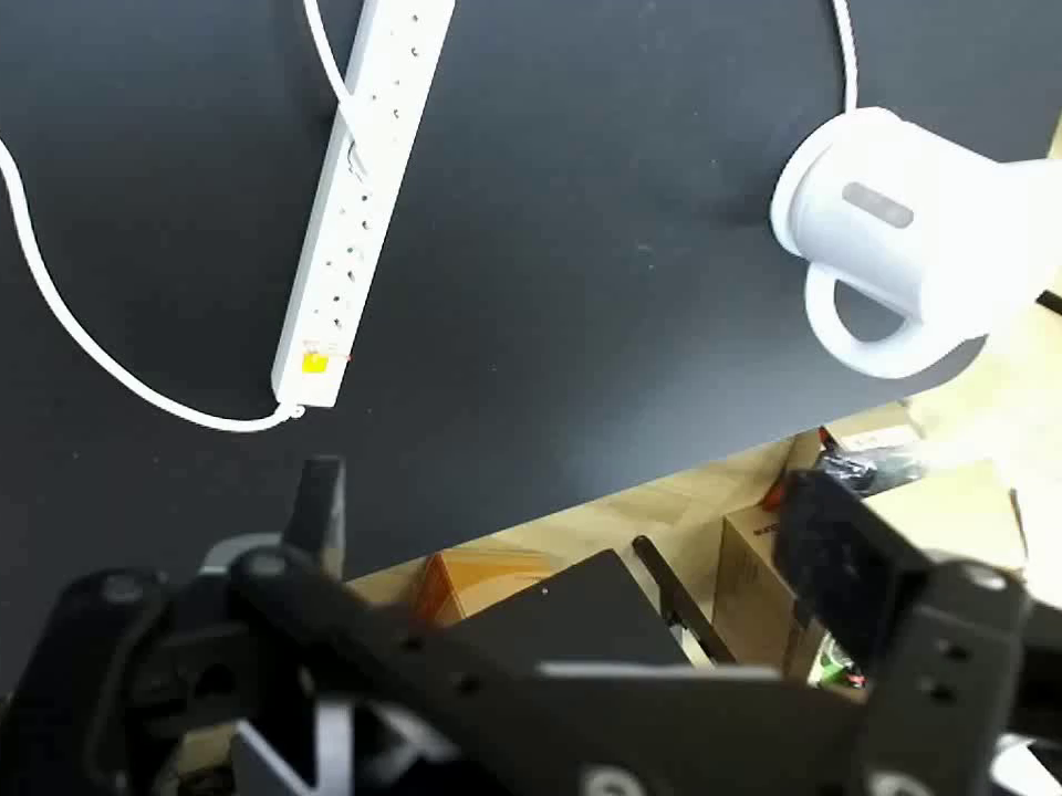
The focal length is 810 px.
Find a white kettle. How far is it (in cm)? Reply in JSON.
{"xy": [905, 232], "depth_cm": 65.3}
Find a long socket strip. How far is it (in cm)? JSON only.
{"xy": [343, 261], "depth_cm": 62.3}
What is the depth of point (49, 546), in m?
0.727
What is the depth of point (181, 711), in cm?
11.4
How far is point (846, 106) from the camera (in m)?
0.699
